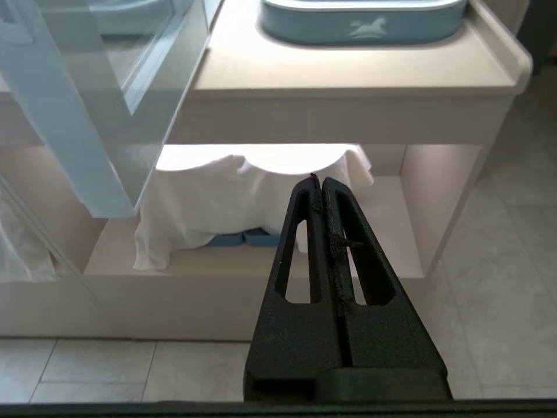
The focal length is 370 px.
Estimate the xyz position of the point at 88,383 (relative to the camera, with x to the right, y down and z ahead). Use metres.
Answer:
(-0.567, 0.521, 1.136)

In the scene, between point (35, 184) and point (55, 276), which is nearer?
point (35, 184)

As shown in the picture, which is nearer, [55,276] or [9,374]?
[55,276]

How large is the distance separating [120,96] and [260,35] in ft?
1.245

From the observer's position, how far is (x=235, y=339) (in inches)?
45.56

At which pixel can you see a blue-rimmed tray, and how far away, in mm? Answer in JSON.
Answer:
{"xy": [360, 20], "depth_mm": 557}

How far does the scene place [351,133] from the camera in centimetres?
55.9

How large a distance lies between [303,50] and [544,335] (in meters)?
1.198

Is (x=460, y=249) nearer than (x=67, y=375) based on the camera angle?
No

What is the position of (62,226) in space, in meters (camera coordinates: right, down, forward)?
(-0.472, 0.038, 0.840)

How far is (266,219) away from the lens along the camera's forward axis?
2.825 ft

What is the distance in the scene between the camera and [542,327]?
3.903 feet

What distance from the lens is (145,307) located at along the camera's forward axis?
1.023 meters

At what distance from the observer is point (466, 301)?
1.256 meters

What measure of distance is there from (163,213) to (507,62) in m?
0.703

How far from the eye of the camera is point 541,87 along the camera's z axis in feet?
6.444

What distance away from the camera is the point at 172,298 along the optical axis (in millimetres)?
977

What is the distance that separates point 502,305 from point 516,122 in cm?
101.0
